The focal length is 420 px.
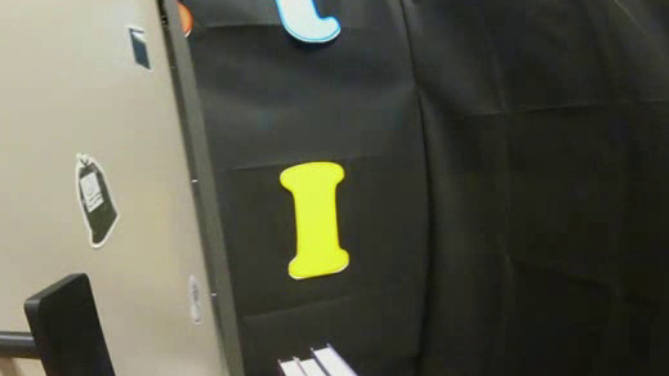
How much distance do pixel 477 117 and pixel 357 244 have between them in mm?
469

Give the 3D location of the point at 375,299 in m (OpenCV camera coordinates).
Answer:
(0.123, 0.331, 1.098)

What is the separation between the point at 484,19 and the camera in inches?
35.65

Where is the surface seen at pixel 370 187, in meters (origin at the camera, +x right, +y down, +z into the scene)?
(0.093, -0.003, 1.073)

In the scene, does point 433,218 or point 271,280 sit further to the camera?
point 433,218

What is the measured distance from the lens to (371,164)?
1.07 meters

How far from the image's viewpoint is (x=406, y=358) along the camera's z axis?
1150 mm

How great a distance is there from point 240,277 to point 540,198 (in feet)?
2.39

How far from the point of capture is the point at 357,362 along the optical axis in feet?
3.59

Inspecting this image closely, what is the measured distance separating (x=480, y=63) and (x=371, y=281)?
26.83 inches

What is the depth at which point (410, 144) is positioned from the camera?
111.3 centimetres

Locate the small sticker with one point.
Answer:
(96, 198)

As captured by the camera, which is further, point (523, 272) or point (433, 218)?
point (433, 218)

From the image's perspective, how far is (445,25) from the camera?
3.307 feet

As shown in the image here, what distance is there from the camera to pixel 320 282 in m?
1.04

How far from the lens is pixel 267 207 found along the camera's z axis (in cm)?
97.6

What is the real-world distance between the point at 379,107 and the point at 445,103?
176 mm
